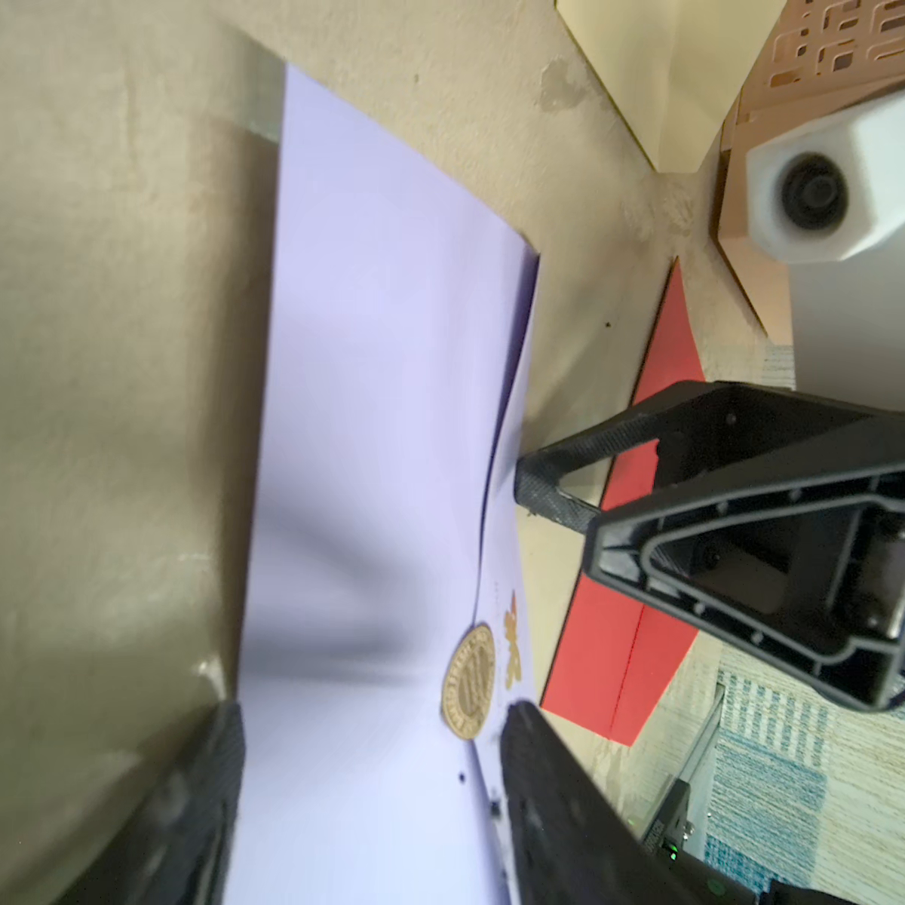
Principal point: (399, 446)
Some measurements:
(1) Could you work out the 3D offset from the gripper's fingertips to the red envelope? Three numbers please, in inches, along the camera axes: x right, y up, z backward.
Solution: [3.8, -2.4, -5.6]
(2) What is the vector from the point where the gripper's fingertips close together to the round gold seal? Camera axes: x right, y up, z backward. Unit: inches.
Solution: [1.1, -0.6, -2.3]
